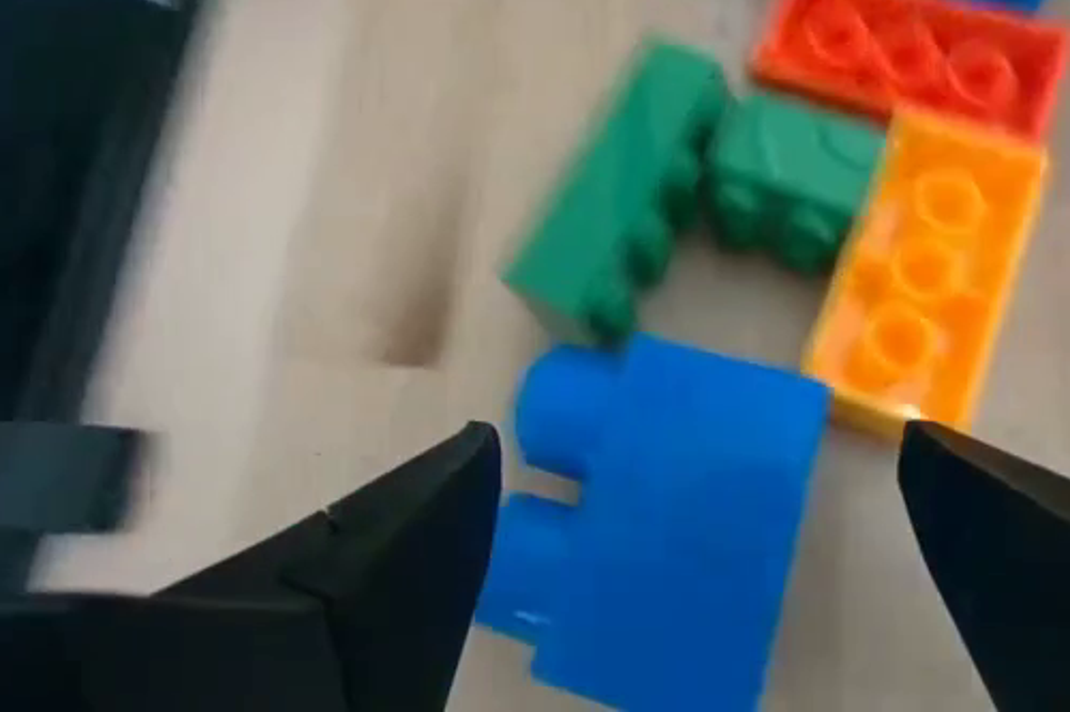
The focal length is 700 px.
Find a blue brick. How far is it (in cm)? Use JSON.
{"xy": [662, 507], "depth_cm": 12.1}
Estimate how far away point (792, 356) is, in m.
0.16
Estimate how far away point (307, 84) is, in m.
0.20
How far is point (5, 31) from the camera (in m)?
0.22
